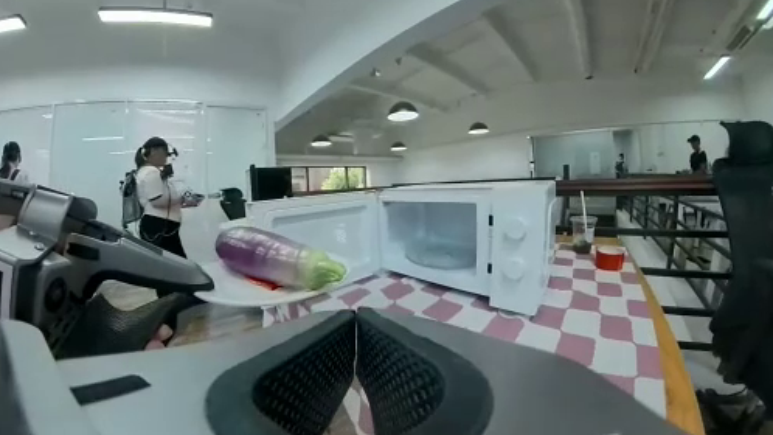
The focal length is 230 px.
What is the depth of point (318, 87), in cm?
258.5
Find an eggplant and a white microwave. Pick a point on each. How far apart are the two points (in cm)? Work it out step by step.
Eggplant: at (259, 254), depth ≈ 20.4 cm
White microwave: at (483, 240), depth ≈ 46.2 cm
Gap in the image plane ≈ 35.7 cm
Depth gap = 46.2 - 20.4 = 25.8 cm
Distance = √(gap in the image plane² + depth gap²) = √(35.7² + 25.8²) = 44.0 cm
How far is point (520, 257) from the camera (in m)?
0.37
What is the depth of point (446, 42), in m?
3.42
